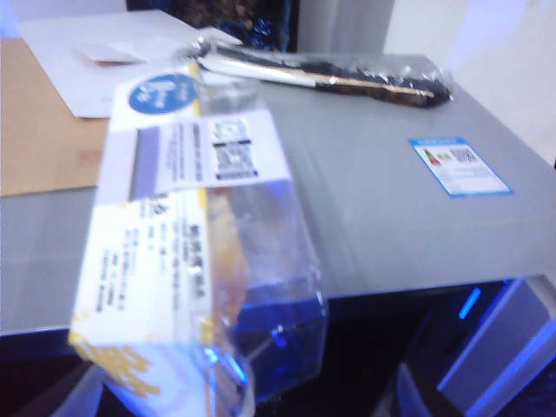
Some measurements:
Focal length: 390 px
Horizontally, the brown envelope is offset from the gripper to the left.
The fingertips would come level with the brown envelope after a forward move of 0.158 m.
